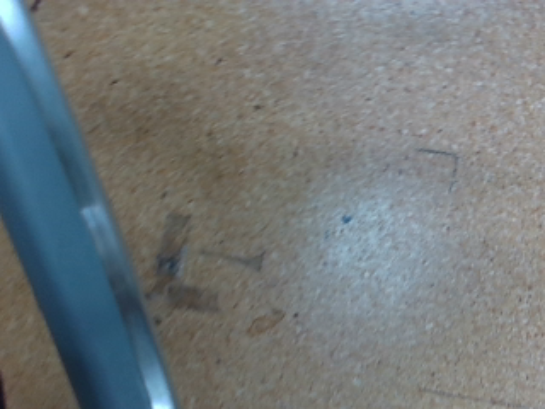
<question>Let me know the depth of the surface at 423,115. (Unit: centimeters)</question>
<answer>20.7 cm</answer>
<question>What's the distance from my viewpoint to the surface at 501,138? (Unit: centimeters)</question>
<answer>20.7 cm</answer>
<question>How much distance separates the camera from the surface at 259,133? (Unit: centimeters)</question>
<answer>21.5 cm</answer>
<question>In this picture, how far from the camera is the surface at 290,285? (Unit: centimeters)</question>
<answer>23.0 cm</answer>
